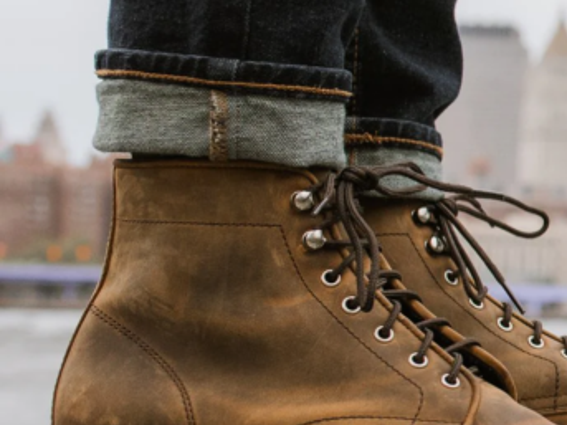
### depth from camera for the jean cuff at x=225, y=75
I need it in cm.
79.7 cm

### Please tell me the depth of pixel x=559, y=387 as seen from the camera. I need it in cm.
89.4 cm

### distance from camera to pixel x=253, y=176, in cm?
81.9 cm

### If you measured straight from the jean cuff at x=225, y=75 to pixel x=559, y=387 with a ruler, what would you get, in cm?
24.0 cm

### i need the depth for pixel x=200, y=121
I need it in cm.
80.5 cm

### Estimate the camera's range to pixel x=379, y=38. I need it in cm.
88.3 cm

